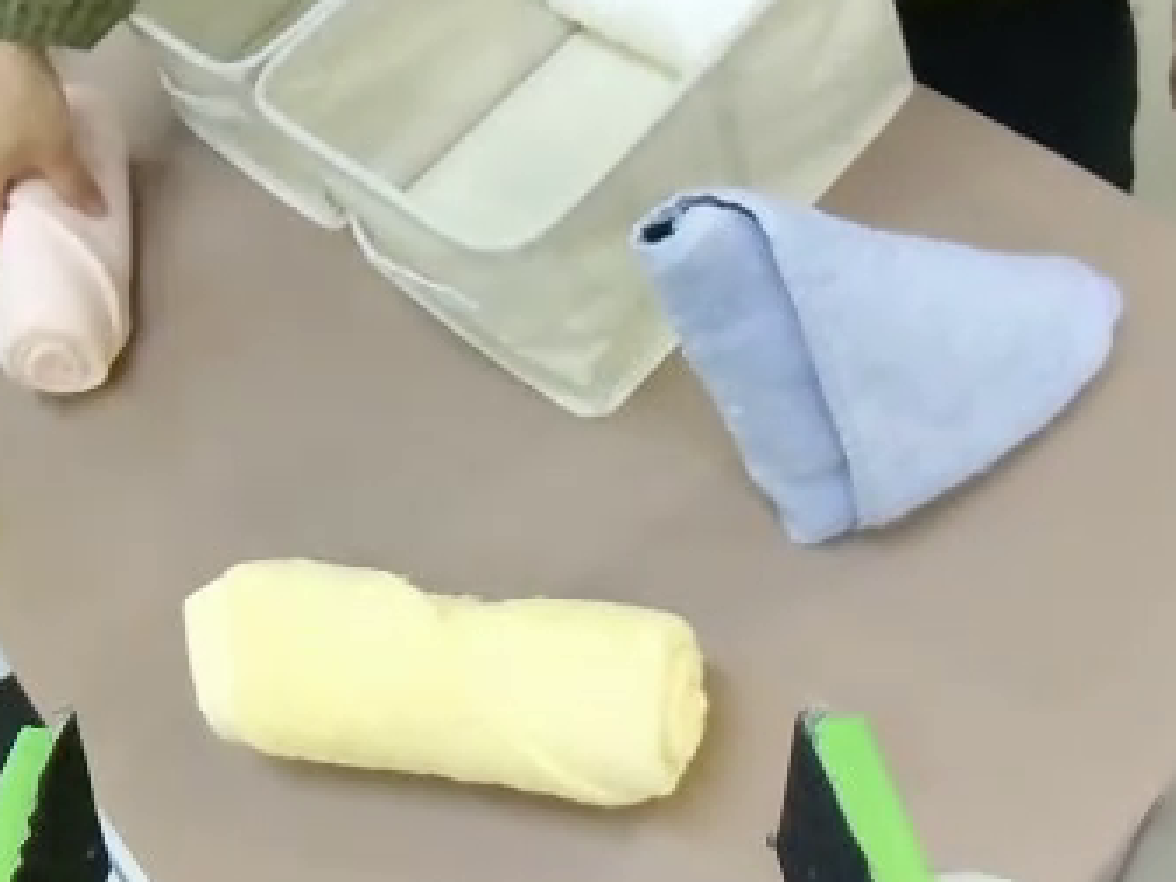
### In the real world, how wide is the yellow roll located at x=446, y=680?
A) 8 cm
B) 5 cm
A

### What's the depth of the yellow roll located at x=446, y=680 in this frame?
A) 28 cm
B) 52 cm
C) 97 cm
B

